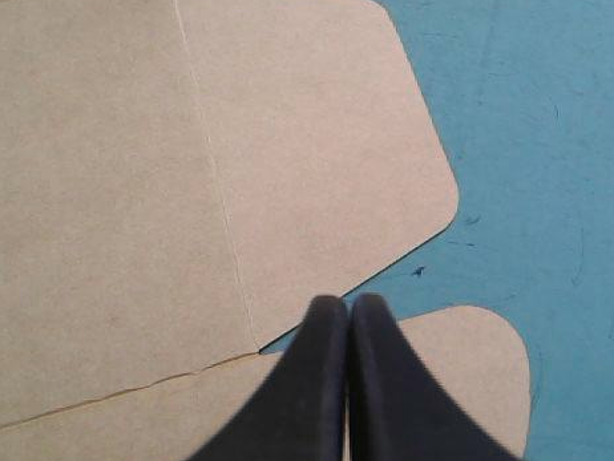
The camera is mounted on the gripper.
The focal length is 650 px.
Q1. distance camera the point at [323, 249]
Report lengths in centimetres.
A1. 26.8

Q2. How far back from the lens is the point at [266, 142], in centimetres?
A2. 29.0

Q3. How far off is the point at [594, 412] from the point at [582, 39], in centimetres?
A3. 18.3

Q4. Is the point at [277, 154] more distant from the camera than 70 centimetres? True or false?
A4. false

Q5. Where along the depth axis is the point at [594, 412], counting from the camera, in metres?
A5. 0.243

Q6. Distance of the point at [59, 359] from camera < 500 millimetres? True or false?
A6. true

